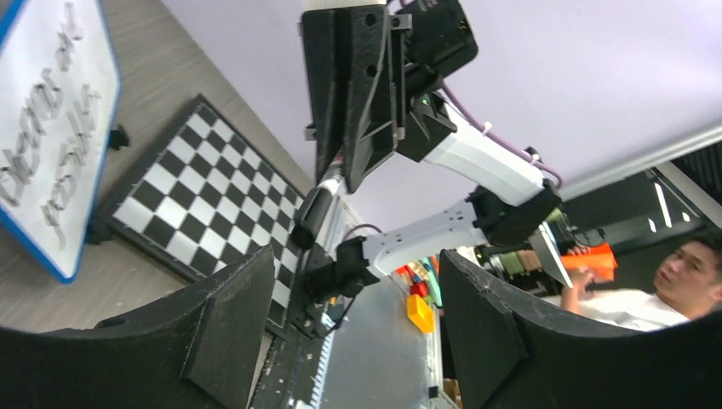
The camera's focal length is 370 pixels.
### distance camera the spot at pixel [567, 183]
[A] 83 cm [B] 138 cm [C] 229 cm
A

### Measure how far the spot at pixel [669, 372] and the spot at pixel [567, 183] are from each other.
[A] 91 cm [B] 54 cm
A

### Let me know the depth of the spot at pixel [276, 30].
[A] 72 cm [B] 34 cm [C] 16 cm
A

### Tell me the distance from the camera to the spot at pixel [669, 372].
[A] 3 cm [B] 4 cm
B

### What's the range from the camera to the spot at pixel [126, 252]?
[A] 30 cm [B] 44 cm [C] 14 cm [D] 21 cm
B

### From the camera, how far is the spot at pixel [604, 143]?
[A] 78 cm [B] 132 cm [C] 223 cm
A

### What's the straight distance from the spot at pixel [126, 252] over to the spot at pixel [604, 143]?
[A] 171 cm [B] 330 cm [C] 634 cm [D] 89 cm
D

